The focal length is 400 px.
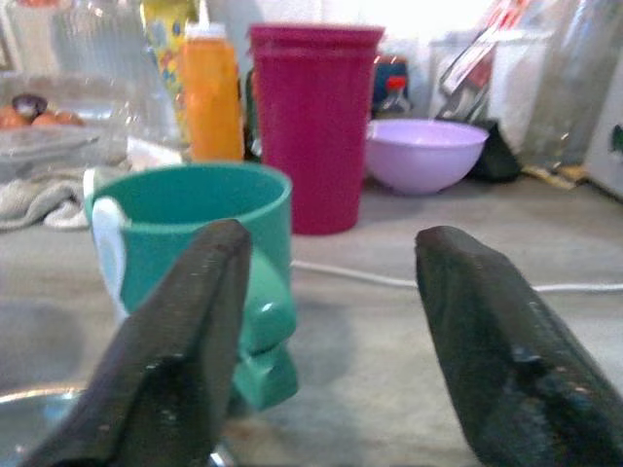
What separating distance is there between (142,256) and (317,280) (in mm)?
146

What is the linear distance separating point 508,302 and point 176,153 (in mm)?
548

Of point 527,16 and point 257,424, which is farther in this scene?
point 527,16

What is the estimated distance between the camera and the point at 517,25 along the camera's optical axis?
18.28 inches

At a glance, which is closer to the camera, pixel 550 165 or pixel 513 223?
pixel 513 223

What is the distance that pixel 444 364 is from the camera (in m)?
0.085

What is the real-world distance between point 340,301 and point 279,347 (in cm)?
11.0

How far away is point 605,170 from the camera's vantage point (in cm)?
41.3

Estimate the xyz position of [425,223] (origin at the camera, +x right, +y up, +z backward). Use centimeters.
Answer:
(10.2, 0.4, -35.5)

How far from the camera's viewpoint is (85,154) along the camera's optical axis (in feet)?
1.457

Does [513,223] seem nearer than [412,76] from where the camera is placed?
Yes

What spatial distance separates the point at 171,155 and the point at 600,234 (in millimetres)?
488

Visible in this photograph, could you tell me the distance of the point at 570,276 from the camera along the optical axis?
0.882 feet

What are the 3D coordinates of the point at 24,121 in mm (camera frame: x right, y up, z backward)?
(-389, 145, -531)

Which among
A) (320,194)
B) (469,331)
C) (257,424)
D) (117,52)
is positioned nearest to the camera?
(469,331)

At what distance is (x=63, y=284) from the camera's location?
267 millimetres

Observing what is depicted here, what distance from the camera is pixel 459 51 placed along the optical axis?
491 millimetres

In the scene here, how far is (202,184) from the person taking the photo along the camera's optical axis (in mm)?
201

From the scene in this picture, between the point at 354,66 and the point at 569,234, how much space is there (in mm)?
227

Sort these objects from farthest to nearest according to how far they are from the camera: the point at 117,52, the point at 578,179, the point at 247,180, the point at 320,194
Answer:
the point at 117,52 > the point at 578,179 > the point at 320,194 > the point at 247,180

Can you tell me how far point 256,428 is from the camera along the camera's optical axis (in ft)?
0.528

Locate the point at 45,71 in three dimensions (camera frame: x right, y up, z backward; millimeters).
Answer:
(-438, 257, -644)

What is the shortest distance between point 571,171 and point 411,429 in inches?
17.96
